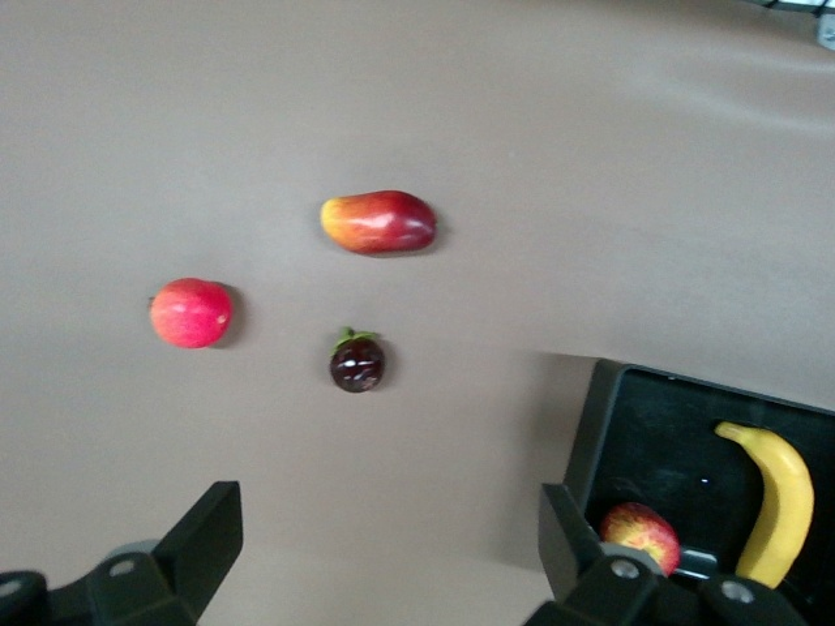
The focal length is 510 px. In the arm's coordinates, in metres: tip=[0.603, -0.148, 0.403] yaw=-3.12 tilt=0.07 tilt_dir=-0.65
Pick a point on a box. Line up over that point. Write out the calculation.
Box: at (594, 432)
Where the gripper would land: (434, 358)
Offset right in the image ~ 0.156 m
Offset up in the image ~ -0.065 m
Image right, in the arm's axes = (cos(yaw), sin(yaw)) = (cos(-3.12), sin(-3.12)) = (-1.000, -0.022)
Image up, in the arm's axes = (-sin(yaw), cos(yaw)) = (0.022, -1.000)
Move = offset right * image right + offset up * image up = 0.156 * (-1.000, -0.022) + (-0.065) * (0.022, -1.000) = (-0.157, 0.062) m
New position = tip + move = (0.603, -0.148) + (-0.157, 0.062) = (0.446, -0.086) m
Length of the move = sqrt((-0.157)**2 + 0.062**2) = 0.169 m
Lined up already (within 0.02 m)? 0.169 >= 0.02, so no
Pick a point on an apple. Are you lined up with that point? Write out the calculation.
Apple: at (639, 535)
Where the gripper would land: (434, 358)
Offset right in the image ~ 0.205 m
Offset up in the image ~ -0.176 m
Image right, in the arm's axes = (cos(yaw), sin(yaw)) = (cos(-3.12), sin(-3.12)) = (-1.000, -0.022)
Image up, in the arm's axes = (-sin(yaw), cos(yaw)) = (0.022, -1.000)
Move = offset right * image right + offset up * image up = 0.205 * (-1.000, -0.022) + (-0.176) * (0.022, -1.000) = (-0.209, 0.171) m
New position = tip + move = (0.603, -0.148) + (-0.209, 0.171) = (0.394, 0.023) m
Length of the move = sqrt((-0.209)**2 + 0.171**2) = 0.270 m
Lined up (within 0.02 m)? 0.270 >= 0.02, so no
